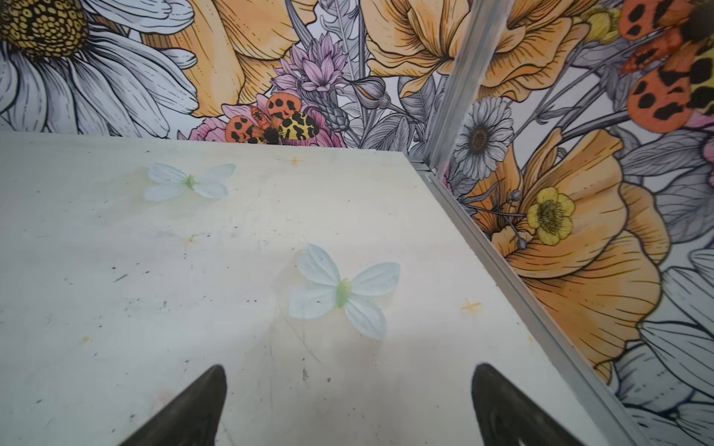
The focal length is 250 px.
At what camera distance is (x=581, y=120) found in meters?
0.27

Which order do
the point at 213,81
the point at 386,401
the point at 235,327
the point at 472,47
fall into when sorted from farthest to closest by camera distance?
the point at 472,47 → the point at 213,81 → the point at 235,327 → the point at 386,401

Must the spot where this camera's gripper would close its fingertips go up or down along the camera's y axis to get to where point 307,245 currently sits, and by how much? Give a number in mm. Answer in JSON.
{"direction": "up", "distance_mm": 38}

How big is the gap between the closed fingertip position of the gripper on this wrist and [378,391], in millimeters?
96

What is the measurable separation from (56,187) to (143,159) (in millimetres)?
88

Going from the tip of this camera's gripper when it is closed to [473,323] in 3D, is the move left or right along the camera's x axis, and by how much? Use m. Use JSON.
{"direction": "right", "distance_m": 0.112}

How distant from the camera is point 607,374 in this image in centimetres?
25.7

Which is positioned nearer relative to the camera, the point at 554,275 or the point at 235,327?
the point at 235,327

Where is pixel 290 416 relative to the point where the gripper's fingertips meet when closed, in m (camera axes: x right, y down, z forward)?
(-0.038, 0.056, 0.061)

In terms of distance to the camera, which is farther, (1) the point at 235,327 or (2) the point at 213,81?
(2) the point at 213,81

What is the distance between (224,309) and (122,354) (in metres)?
0.06

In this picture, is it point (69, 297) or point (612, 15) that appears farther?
point (612, 15)

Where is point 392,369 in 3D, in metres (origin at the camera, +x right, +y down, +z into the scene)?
(0.032, 0.095, 0.186)

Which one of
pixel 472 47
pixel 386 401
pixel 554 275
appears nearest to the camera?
pixel 386 401

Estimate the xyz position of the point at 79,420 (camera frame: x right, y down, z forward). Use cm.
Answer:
(-15.3, 9.8, 14.0)

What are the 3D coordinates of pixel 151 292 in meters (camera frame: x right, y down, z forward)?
(-0.161, 0.045, 0.202)

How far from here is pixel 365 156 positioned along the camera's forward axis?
43.4cm

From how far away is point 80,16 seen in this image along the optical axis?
29.6cm

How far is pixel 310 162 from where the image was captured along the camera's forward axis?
39.1 centimetres

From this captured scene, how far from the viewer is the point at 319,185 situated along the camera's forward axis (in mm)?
352

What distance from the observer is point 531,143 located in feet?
1.07

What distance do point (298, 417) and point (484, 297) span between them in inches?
7.79

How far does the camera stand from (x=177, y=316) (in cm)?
19.0

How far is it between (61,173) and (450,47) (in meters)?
0.56

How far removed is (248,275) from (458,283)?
20.8cm

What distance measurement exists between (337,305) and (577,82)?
341mm

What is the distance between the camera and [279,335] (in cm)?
19.2
